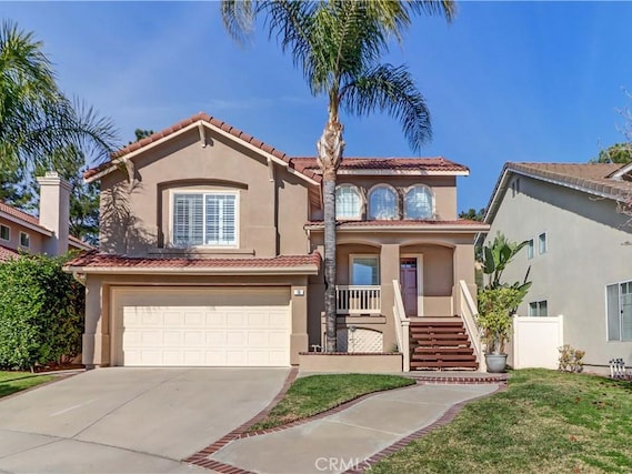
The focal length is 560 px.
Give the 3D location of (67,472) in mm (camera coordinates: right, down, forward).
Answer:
(-3078, 2913, 6963)

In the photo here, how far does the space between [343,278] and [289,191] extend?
12.5ft

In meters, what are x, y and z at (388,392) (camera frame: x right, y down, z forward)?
(1.44, 3.11, 11.30)

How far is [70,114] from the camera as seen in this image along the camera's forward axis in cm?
1447

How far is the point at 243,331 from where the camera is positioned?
15.7 metres

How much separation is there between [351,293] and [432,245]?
10.9 ft

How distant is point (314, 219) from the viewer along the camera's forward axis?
63.8ft

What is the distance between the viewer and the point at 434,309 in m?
18.9

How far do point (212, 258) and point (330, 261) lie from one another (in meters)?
3.37

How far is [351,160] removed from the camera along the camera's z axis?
2088cm

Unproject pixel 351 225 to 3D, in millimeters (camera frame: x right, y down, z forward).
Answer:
(1098, -344, 17461)

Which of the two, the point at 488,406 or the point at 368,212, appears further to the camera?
the point at 368,212

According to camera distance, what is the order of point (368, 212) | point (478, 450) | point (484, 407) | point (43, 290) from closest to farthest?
point (478, 450)
point (484, 407)
point (43, 290)
point (368, 212)

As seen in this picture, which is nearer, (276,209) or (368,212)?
(276,209)

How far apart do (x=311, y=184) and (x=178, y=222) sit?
13.3ft

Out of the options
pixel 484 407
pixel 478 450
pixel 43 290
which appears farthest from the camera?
pixel 43 290

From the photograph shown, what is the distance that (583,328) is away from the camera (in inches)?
635

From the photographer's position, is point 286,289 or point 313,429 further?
point 286,289

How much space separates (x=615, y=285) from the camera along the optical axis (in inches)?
577

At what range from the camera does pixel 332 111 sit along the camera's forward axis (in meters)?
15.6

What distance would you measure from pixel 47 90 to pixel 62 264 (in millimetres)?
5558

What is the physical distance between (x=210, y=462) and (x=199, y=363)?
845cm

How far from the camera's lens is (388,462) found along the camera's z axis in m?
7.02
